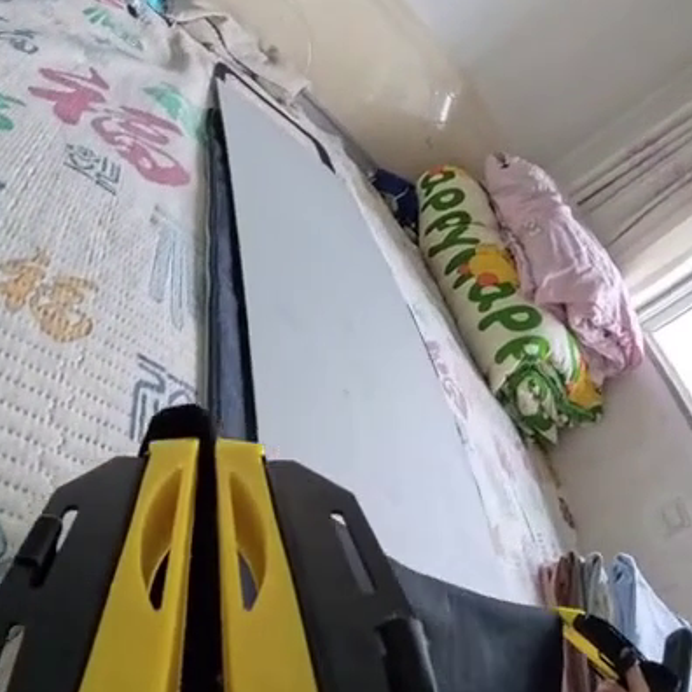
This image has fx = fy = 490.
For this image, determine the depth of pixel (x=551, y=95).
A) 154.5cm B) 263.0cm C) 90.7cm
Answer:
B)
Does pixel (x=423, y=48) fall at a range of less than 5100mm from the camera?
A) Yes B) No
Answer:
A)
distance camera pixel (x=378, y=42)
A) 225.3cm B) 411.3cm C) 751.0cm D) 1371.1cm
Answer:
A)
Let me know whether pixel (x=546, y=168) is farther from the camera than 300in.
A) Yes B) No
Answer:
B)
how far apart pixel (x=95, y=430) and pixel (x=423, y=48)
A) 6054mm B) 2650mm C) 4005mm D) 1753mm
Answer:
B)
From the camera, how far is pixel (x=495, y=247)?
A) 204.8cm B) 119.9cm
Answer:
A)
